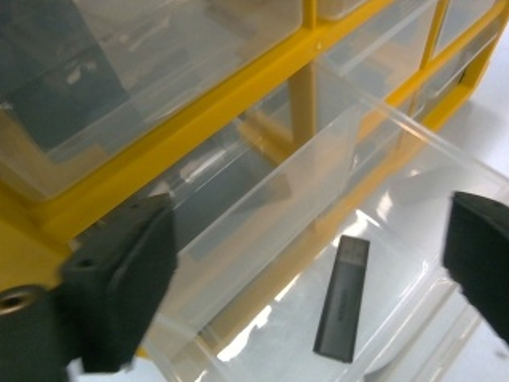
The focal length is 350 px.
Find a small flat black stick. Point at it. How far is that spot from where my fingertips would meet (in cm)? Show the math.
Where the fingertips would meet: at (307, 210), depth ≈ 11.2 cm
Small flat black stick: at (342, 298), depth ≈ 16.3 cm
Ahead = object depth - fingertip depth = 16.3 - 11.2 = 5.1 cm
Right of the fingertips ≈ 2.1 cm
Down from the fingertips ≈ 4.5 cm
Distance = sqrt(ahead^2 + right^2 + down^2) = sqrt(5.1^2 + 2.1^2 + 4.5^2) = 7.1 cm
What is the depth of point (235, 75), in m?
0.126
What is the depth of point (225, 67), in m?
0.121
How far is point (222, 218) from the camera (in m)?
0.119
